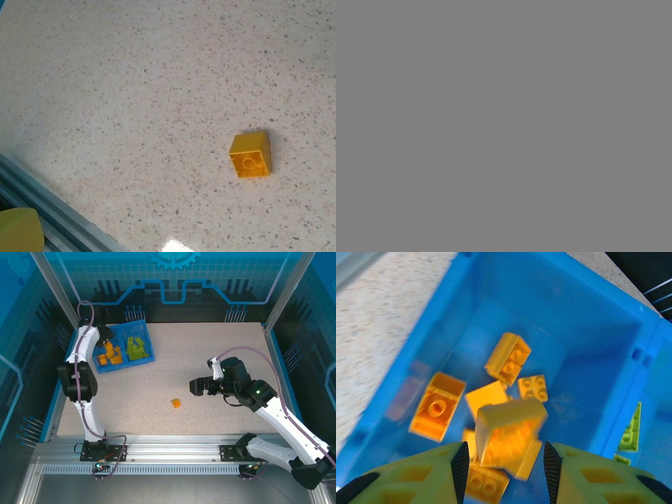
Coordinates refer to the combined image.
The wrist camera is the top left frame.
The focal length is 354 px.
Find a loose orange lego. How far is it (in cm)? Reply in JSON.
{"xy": [250, 154], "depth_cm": 32.9}
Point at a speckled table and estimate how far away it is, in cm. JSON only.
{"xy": [325, 37], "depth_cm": 35.0}
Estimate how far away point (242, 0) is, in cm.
40.7
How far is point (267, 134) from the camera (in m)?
0.348
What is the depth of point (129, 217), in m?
0.392
